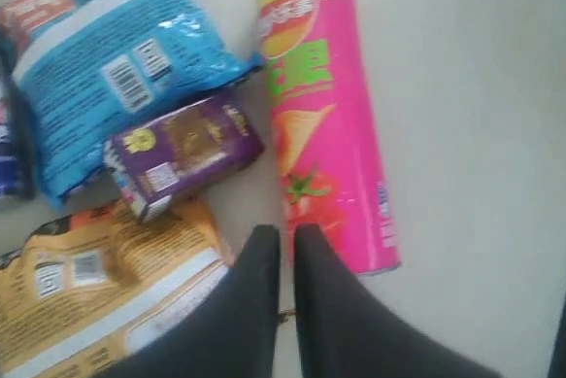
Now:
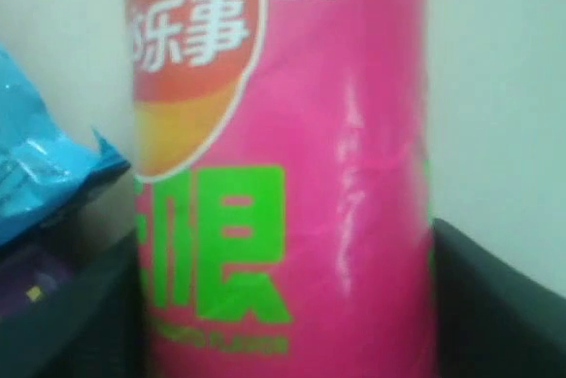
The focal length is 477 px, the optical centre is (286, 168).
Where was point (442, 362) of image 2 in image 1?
on the gripper
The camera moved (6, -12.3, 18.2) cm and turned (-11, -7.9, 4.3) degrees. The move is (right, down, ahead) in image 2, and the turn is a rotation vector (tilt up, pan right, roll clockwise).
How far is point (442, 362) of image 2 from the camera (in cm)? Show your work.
In image 1: it moves with the camera, so can't triangulate
Depth ≈ 6.3 cm
